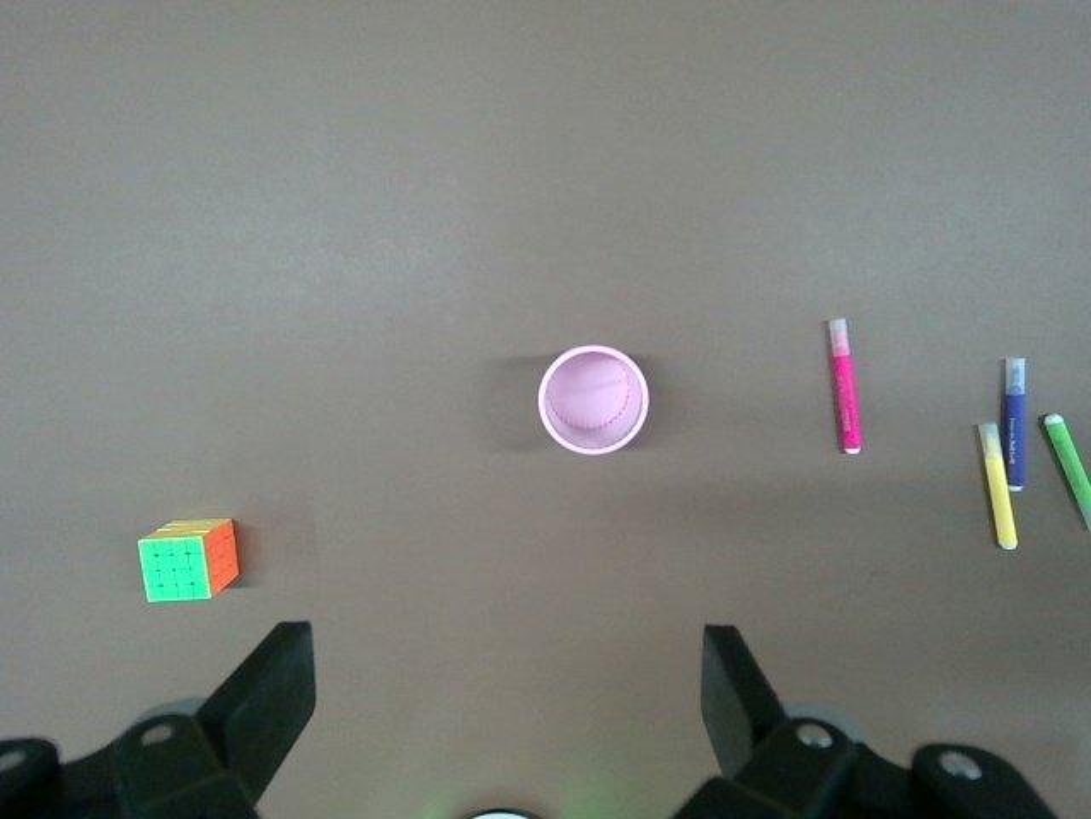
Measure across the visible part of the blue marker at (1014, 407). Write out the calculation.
Actual span ≈ 12.8 cm
Edges: (1014, 359), (1014, 490)
Apparent span = 490 − 359 = 131 px
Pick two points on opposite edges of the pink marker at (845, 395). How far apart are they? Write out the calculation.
Actual span ≈ 13.1 cm
Edges: (835, 319), (853, 453)
Apparent span = √((853 − 835)² + (453 − 319)²) = 135 px
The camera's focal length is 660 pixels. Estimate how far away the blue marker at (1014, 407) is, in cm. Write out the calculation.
Distance from the camera = focal length × actual span ÷ apparent span = 660 × 12.8 ÷ 131 = 64.5 cm
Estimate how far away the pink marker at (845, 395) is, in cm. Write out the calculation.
Distance from the camera = focal length × actual span ÷ apparent span = 660 × 13.1 ÷ 135 = 64.0 cm
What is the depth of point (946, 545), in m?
0.663
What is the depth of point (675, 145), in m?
0.607
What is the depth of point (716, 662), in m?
0.137
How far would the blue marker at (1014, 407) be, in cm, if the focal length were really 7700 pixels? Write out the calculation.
Distance from the camera = focal length × actual span ÷ apparent span = 7700 × 12.8 ÷ 131 = 752.4 cm
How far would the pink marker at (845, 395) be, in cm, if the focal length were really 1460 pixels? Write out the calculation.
Distance from the camera = focal length × actual span ÷ apparent span = 1460 × 13.1 ÷ 135 = 141.7 cm
